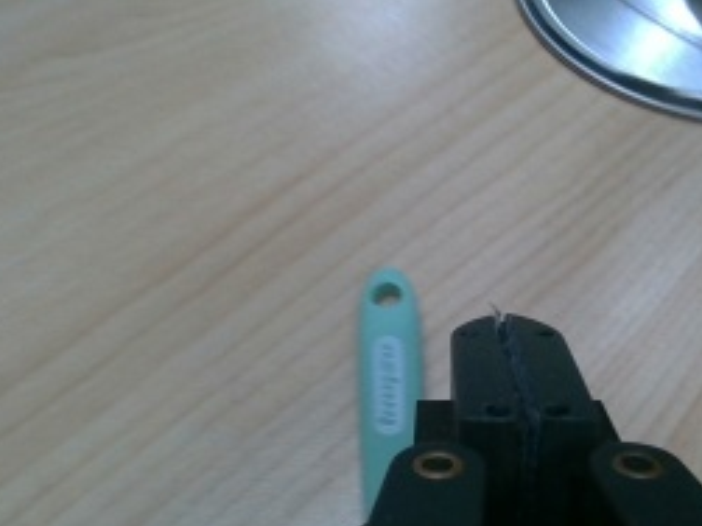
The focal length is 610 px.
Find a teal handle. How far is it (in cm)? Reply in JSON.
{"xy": [392, 339], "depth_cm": 14.6}
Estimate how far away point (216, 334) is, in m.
0.154
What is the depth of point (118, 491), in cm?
13.6
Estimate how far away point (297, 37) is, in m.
0.205
